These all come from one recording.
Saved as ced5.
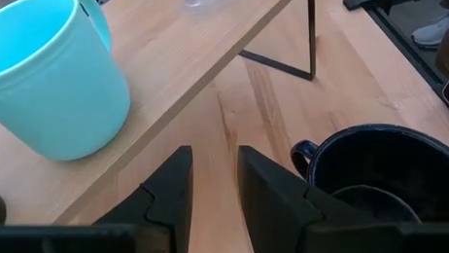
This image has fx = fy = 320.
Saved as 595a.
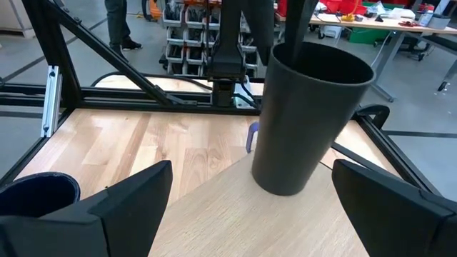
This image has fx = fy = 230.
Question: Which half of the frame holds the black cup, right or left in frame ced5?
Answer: Right

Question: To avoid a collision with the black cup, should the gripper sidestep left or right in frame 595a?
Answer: Left

